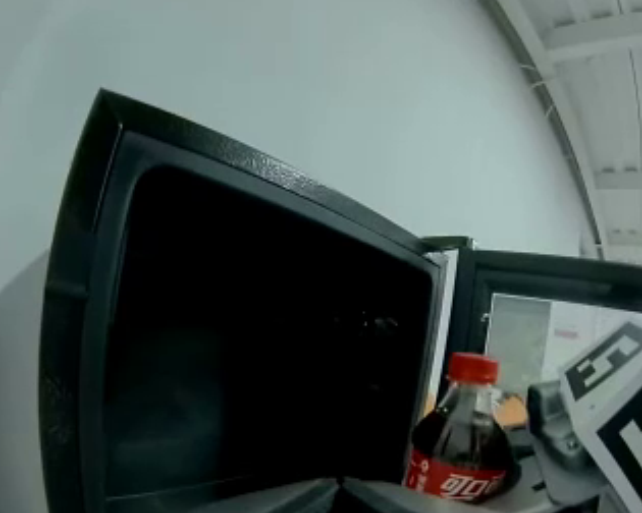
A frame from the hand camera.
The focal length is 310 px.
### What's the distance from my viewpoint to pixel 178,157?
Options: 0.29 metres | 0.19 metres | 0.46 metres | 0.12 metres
0.19 metres

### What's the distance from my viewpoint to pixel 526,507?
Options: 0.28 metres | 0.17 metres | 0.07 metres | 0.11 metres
0.11 metres

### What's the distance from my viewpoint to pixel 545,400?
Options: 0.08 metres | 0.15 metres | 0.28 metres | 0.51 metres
0.15 metres

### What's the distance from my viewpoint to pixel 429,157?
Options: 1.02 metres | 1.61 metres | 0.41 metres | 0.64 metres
1.02 metres

